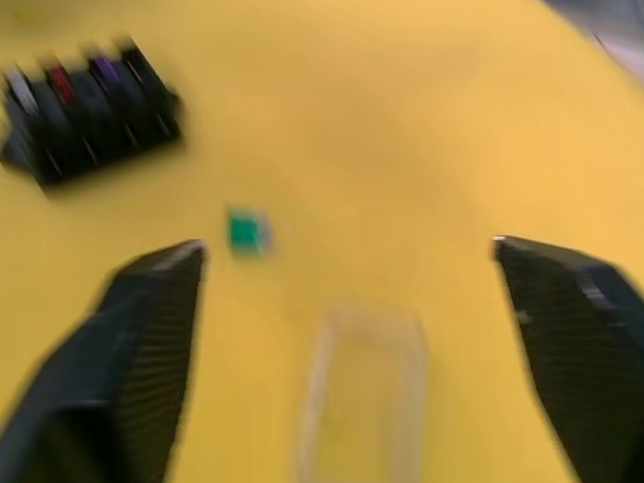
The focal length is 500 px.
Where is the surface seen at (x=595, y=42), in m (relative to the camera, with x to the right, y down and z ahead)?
(0.181, -0.132, 0.325)

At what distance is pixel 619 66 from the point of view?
313 millimetres

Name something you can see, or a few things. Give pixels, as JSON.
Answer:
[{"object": "clear cover", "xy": [361, 423]}]

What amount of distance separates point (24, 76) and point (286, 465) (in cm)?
17.1

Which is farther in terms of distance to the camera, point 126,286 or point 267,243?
point 267,243

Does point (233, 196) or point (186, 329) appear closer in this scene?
point (186, 329)

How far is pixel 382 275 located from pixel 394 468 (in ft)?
0.227

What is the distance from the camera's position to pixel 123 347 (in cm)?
6.4

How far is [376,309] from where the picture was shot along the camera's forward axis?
0.190 metres

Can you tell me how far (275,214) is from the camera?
8.23 inches

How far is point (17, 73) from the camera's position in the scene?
183 mm

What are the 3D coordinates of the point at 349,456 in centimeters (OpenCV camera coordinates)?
(0.9, 6.9, 16.3)

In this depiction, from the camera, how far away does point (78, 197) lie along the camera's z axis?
0.199 m

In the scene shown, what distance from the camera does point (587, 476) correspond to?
7.6cm

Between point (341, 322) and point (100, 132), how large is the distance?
0.399 feet

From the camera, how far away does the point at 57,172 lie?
194 mm

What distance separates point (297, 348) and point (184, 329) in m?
0.095

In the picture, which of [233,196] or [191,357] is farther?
[233,196]
